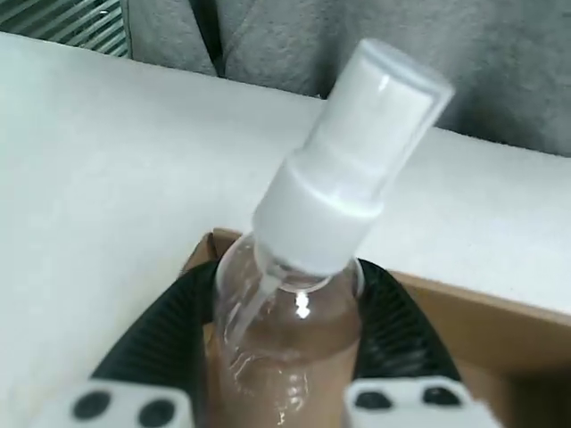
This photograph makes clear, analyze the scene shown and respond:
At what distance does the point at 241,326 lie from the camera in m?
0.115

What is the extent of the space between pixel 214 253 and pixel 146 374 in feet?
0.292

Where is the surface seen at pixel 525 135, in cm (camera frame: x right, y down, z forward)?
(18.0, -6.0, 31.1)

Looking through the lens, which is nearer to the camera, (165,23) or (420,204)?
(420,204)

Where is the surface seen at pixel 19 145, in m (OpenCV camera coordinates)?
(-0.192, -0.048, 0.282)

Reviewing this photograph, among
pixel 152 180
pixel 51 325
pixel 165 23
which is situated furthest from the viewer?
pixel 165 23

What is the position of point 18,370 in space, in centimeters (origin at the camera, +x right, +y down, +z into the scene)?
(-12.8, 7.3, 18.6)

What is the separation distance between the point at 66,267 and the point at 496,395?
0.226 m

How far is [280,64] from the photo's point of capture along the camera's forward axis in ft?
1.143

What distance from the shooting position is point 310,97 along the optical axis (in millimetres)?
336

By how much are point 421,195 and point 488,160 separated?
6.7cm

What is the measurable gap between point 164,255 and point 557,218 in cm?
24.1

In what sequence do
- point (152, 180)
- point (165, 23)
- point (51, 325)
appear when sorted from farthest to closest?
point (165, 23), point (152, 180), point (51, 325)

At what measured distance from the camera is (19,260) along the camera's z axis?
0.224m

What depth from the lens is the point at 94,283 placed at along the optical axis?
216mm

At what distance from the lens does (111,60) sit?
35.9cm

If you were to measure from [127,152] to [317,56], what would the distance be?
168 millimetres

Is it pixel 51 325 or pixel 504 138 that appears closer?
pixel 51 325

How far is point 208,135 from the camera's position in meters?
0.301

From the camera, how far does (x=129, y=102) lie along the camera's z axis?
0.323m

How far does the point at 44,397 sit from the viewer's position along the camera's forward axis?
0.179m

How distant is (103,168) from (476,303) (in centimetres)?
23.9

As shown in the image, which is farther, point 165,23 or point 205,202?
point 165,23
